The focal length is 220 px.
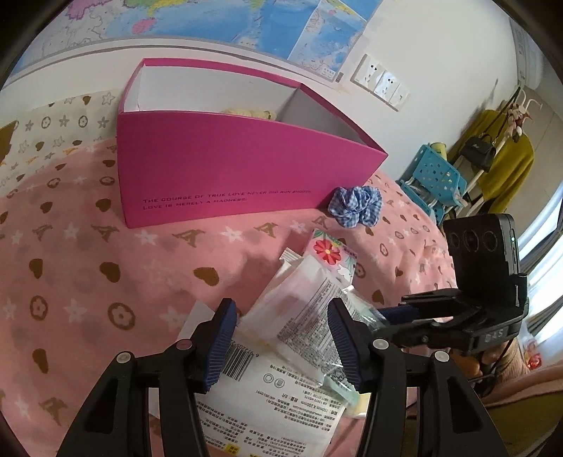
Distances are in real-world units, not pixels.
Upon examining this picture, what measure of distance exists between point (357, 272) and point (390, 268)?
6.6 cm

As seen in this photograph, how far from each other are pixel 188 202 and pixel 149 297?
84mm

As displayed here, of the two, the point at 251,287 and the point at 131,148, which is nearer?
the point at 131,148

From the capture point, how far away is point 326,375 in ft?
0.372

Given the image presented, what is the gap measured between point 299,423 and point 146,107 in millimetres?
423

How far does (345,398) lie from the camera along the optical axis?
0.114 meters

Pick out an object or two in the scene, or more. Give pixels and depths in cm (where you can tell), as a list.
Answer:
- beige plush toy [245,113]
- blue checked scrunchie [355,209]: 26.7 cm
- magenta box [226,176]: 16.5 cm
- flat white pack [267,398]: 10.3 cm
- map [245,24]
- blanket [88,280]

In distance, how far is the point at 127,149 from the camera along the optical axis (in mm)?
100

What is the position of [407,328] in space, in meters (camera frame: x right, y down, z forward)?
(0.089, 0.058, 0.128)

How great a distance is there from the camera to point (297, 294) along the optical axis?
5.24 inches

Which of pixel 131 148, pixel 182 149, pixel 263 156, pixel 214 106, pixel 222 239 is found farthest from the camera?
pixel 214 106

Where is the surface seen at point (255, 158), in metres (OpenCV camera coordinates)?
(-0.021, -0.071, 0.163)

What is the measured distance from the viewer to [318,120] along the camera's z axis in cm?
32.1

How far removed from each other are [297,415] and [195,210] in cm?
17.8

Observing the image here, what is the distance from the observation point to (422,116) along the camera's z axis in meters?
0.569

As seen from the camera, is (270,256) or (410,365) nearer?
(410,365)

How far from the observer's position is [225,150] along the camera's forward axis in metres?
0.142

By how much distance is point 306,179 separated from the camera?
21.7 centimetres
